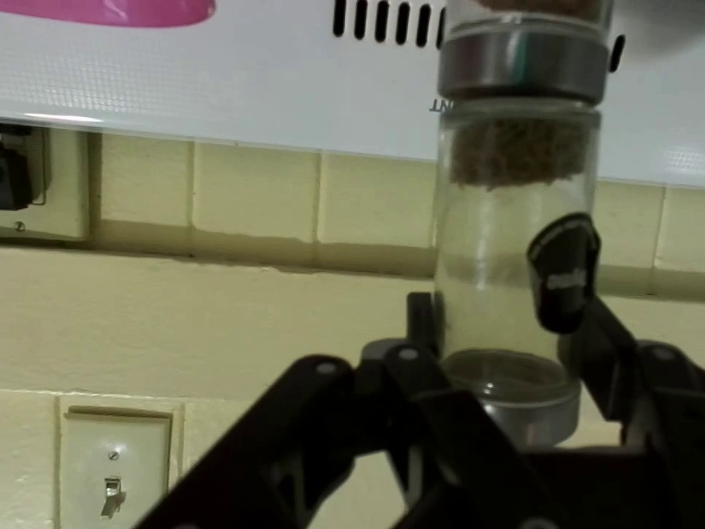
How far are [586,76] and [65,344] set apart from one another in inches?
13.97

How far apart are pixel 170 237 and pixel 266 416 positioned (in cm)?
29.7

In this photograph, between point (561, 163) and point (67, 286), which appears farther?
point (67, 286)

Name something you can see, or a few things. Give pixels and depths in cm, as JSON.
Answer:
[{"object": "dark label", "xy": [565, 272], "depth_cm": 14.3}, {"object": "silver-coloured lid", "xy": [531, 422], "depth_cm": 14.6}]

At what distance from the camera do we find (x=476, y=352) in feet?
0.49

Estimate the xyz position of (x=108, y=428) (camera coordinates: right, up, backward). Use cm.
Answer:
(-16.8, -11.4, -39.0)

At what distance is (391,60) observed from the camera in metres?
0.29

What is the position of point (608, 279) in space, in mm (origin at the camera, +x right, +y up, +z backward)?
(188, -11, -380)

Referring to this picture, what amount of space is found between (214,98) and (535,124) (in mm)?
213

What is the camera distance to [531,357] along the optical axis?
0.483ft

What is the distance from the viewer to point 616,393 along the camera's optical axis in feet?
0.42

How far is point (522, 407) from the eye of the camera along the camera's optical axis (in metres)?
0.15

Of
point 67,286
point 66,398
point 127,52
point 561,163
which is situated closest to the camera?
point 561,163

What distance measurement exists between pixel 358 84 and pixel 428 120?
4.4 cm

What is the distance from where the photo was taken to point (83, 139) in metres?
0.36

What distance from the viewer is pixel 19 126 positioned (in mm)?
348

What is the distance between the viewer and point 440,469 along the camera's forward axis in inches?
3.38

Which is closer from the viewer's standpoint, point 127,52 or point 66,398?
point 127,52
